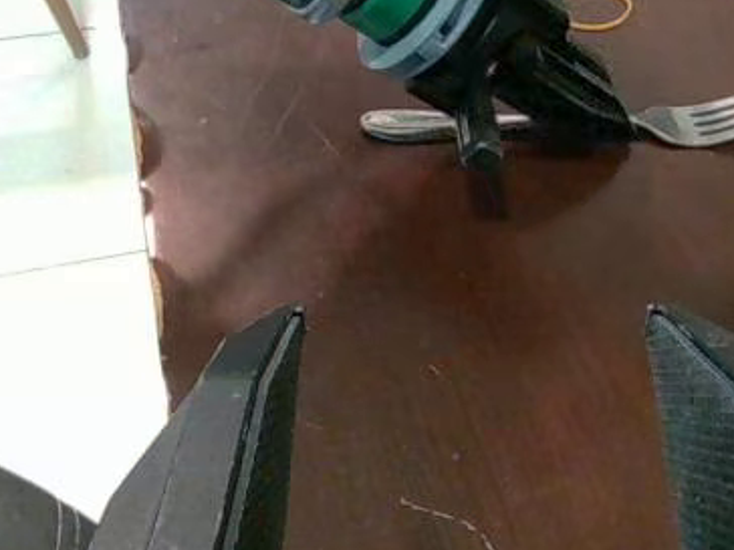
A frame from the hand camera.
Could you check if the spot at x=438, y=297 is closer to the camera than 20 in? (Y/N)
Y
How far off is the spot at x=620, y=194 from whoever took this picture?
306 mm
